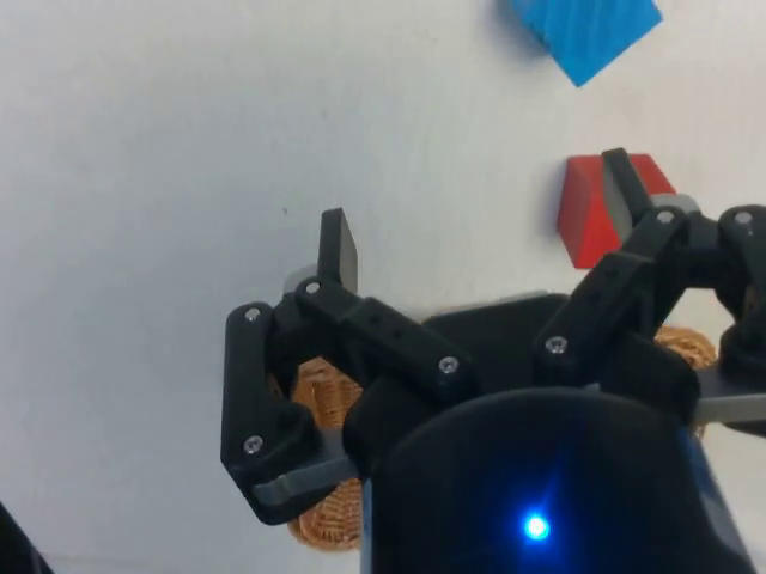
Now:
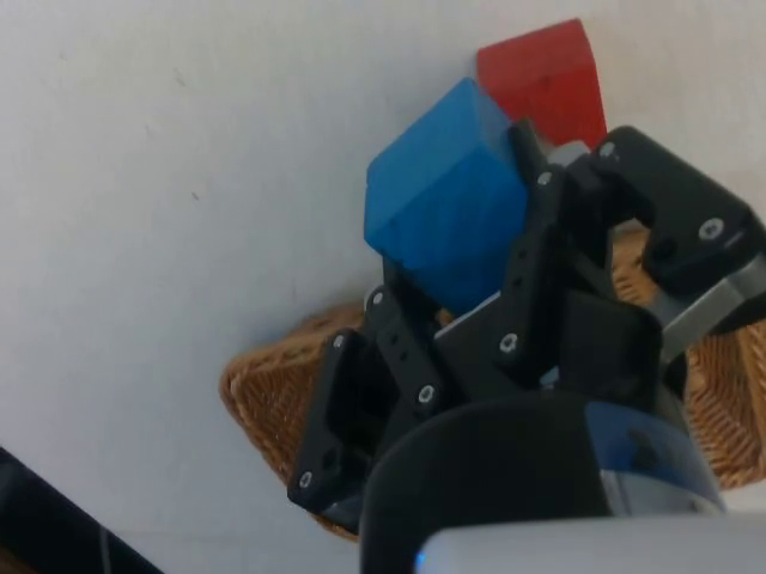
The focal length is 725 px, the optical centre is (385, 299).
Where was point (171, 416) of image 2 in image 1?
[148, 405]
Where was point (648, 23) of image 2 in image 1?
[689, 173]
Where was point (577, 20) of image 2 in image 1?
[648, 155]
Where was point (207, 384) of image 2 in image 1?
[203, 380]
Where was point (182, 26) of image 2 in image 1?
[349, 74]
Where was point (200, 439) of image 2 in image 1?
[166, 431]
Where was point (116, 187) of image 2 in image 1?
[214, 186]
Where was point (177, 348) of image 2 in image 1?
[191, 341]
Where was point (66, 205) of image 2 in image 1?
[154, 190]
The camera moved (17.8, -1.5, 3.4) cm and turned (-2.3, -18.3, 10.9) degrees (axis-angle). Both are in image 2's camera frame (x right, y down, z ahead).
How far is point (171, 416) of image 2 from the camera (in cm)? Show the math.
Same point in image 1: (148, 405)
Lens distortion: small
With the camera's turn undone = (148, 405) rotated by (2.3, 18.3, -10.9) degrees = (407, 390)
Shift in x = 407 − 171 = 236 px
Pixels from centre = 407 − 385 = 22 px
Depth = (focal length × move right − pixels from centre × move ahead) ÷ shift = (725 × 17.8 − 22 × 3.4) ÷ 236 = (12905 − 74.8) ÷ 236 = 12830.2 ÷ 236 = 54.4 cm
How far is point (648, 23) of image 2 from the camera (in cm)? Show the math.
Same point in image 1: (689, 173)
Lens distortion: small
With the camera's turn undone = (689, 173) rotated by (2.3, 18.3, -10.9) degrees = (977, 19)
Shift in x = 977 − 648 = 329 px
Pixels from centre = 977 − 385 = 592 px
Depth = (focal length × move right − pixels from centre × move ahead) ÷ shift = (725 × 17.8 − 592 × 3.4) ÷ 329 = (12905 − 2012.8) ÷ 329 = 10892.2 ÷ 329 = 33.1 cm
